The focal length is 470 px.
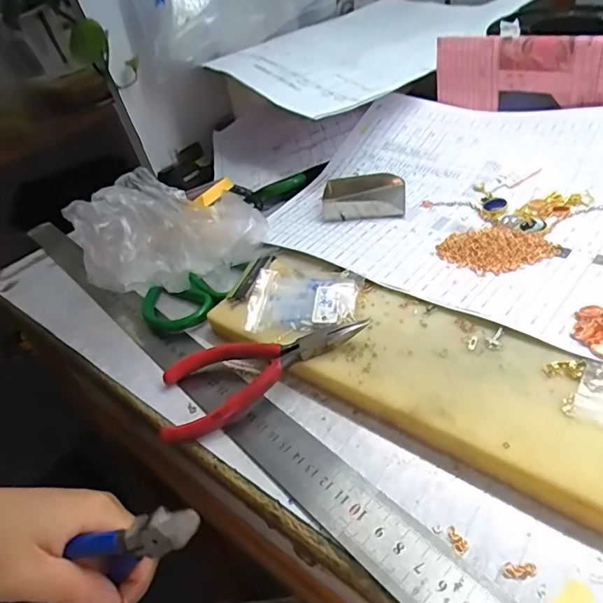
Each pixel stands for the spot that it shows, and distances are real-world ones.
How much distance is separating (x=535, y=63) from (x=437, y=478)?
0.317m

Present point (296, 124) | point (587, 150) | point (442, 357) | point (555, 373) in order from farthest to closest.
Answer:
1. point (296, 124)
2. point (587, 150)
3. point (442, 357)
4. point (555, 373)

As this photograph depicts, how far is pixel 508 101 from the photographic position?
15.16 inches

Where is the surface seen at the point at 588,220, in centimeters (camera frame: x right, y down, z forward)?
(18.2, -5.1, 29.6)

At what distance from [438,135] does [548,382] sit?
0.263 metres

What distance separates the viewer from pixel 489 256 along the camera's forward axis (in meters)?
0.286

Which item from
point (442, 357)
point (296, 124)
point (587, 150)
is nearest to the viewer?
point (442, 357)

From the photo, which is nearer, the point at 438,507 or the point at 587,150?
the point at 438,507

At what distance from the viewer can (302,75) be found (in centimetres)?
43.5

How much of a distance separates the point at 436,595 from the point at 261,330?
6.35 inches

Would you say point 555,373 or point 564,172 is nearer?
point 555,373

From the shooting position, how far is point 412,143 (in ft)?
1.338

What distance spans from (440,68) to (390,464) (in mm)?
343

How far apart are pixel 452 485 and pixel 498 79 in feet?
1.060

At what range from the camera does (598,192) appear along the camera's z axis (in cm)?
31.0

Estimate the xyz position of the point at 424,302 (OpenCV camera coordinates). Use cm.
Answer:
(7.2, 0.1, 27.4)

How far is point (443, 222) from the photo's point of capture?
0.327 m

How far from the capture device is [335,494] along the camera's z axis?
0.693 ft

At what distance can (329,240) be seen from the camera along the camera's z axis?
13.30 inches

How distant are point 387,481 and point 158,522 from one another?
0.113m

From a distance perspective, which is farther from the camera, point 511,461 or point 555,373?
point 555,373

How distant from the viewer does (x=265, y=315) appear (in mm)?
288

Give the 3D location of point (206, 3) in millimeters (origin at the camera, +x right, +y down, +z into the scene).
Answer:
(-97, -301, 472)
